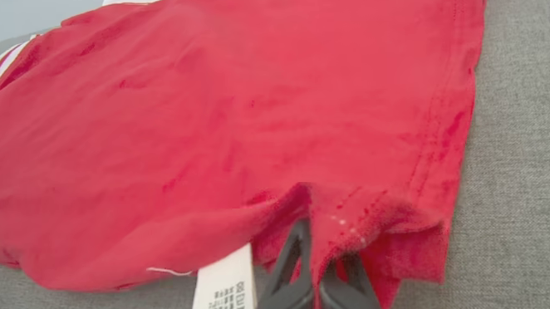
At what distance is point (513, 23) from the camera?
0.230 m

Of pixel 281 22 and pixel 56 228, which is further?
pixel 281 22

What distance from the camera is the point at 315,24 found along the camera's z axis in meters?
0.290

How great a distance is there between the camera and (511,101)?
18.6cm

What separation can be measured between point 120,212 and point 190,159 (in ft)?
0.150

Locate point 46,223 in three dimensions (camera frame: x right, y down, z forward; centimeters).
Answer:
(-12.5, 3.9, 23.9)

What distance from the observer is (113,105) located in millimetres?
303

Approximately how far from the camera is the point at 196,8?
36.9 cm

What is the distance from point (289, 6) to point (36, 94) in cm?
22.0

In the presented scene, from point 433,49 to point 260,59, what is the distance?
0.350ft

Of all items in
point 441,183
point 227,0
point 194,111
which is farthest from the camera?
point 227,0

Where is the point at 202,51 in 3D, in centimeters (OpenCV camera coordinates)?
(-4.7, -6.6, 29.1)

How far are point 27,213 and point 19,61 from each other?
224 mm

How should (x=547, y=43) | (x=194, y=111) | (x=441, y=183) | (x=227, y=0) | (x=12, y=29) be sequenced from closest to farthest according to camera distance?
(x=441, y=183) → (x=547, y=43) → (x=194, y=111) → (x=227, y=0) → (x=12, y=29)

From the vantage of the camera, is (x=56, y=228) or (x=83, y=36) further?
(x=83, y=36)

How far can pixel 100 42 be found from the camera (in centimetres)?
40.7

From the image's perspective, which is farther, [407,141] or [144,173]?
[144,173]

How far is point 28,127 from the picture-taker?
0.327m

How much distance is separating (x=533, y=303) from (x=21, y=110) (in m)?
0.383

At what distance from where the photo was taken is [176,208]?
21.1 cm

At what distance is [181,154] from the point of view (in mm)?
241

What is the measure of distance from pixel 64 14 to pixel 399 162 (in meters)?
0.759

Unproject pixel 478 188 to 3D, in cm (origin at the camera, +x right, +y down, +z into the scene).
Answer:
(8.4, 1.3, 16.0)
